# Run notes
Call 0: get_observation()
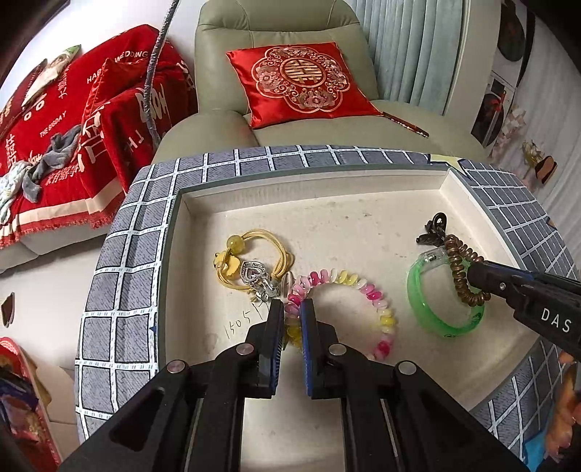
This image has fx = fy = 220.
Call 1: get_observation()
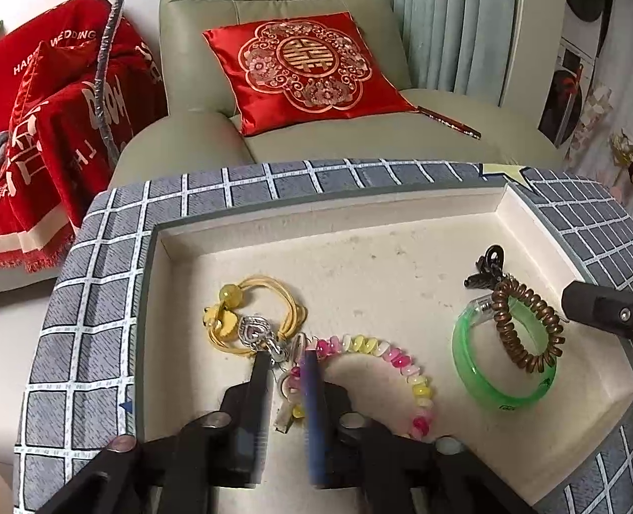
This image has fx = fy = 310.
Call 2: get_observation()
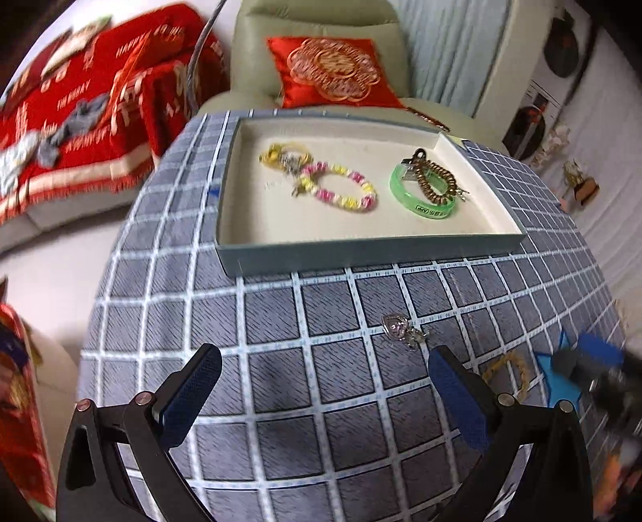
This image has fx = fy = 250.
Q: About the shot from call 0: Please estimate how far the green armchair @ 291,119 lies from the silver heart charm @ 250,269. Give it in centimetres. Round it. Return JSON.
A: {"estimate_cm": 55}
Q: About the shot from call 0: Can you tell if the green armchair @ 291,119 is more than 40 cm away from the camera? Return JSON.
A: {"estimate": true}
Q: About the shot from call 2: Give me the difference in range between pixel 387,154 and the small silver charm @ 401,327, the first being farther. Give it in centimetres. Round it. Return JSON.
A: {"estimate_cm": 12}
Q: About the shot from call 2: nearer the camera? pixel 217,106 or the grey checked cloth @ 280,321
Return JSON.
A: {"estimate": "grey checked cloth @ 280,321"}
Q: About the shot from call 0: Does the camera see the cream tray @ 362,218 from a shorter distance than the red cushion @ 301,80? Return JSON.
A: {"estimate": true}
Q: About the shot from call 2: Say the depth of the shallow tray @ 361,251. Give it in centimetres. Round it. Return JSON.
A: {"estimate_cm": 17}
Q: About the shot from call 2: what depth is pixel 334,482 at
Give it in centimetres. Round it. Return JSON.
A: {"estimate_cm": 10}
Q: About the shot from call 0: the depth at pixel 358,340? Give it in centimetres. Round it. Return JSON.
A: {"estimate_cm": 13}
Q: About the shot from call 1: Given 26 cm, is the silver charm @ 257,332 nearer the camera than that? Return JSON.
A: {"estimate": true}
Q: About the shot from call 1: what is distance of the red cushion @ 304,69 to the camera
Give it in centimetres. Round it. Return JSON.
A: {"estimate_cm": 60}
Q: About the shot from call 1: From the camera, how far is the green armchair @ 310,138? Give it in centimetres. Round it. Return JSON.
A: {"estimate_cm": 56}
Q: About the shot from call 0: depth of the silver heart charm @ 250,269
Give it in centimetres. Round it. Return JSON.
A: {"estimate_cm": 15}
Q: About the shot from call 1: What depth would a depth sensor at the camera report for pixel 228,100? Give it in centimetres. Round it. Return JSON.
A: {"estimate_cm": 72}
